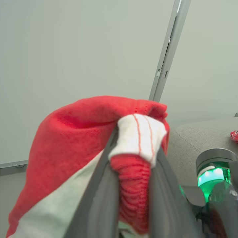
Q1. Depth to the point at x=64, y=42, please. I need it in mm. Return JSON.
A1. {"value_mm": 513}

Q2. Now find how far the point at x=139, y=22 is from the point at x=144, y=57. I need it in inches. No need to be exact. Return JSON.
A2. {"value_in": 5}

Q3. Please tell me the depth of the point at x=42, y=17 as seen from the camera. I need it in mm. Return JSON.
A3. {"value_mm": 455}

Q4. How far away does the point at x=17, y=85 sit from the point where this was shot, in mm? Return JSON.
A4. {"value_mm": 516}

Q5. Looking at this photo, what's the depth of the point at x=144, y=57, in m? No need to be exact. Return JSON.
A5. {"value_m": 0.67}

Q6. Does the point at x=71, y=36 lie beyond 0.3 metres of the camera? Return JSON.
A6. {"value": true}

